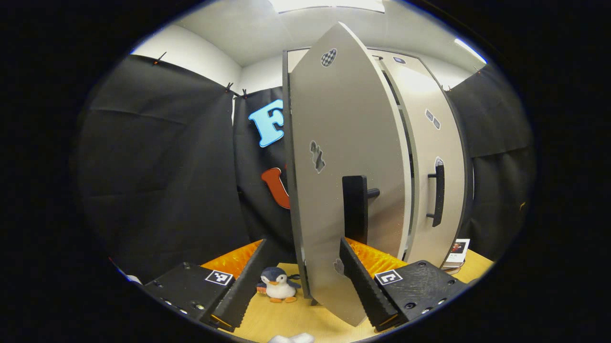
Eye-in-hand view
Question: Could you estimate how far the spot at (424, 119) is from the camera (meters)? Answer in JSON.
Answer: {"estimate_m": 0.203}

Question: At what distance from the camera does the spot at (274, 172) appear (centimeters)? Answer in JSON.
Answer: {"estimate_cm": 95.8}

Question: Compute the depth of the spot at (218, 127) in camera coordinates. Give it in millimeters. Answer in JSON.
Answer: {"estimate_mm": 790}

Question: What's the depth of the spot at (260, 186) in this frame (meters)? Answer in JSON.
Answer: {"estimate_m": 0.965}

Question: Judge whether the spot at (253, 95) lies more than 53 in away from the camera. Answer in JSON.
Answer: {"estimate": false}

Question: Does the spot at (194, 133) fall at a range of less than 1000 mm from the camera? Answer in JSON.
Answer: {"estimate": true}

